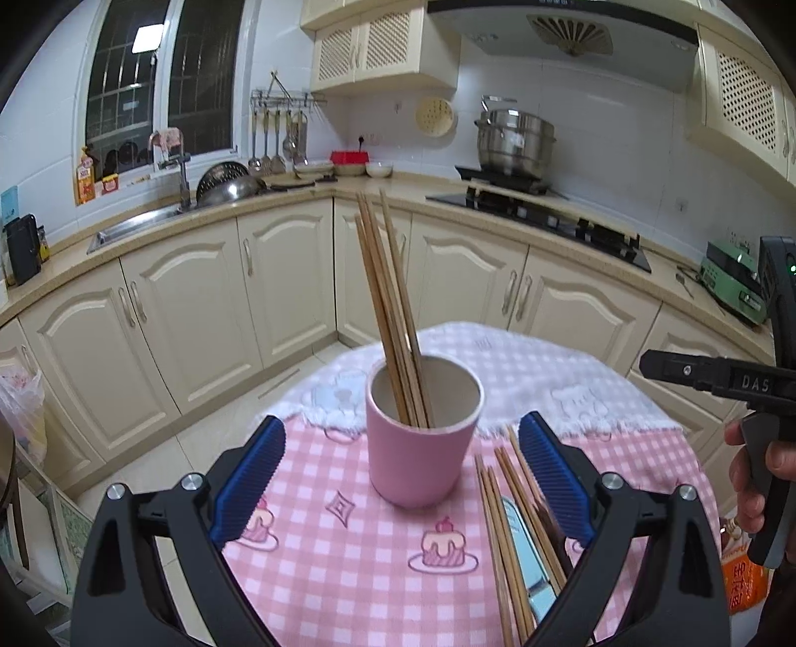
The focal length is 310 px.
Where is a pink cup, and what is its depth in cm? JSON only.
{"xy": [416, 466], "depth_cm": 19.3}
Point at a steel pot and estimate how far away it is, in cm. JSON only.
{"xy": [515, 140], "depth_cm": 81.8}
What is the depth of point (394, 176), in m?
1.587
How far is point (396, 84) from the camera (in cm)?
115.7
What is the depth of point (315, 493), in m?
0.234
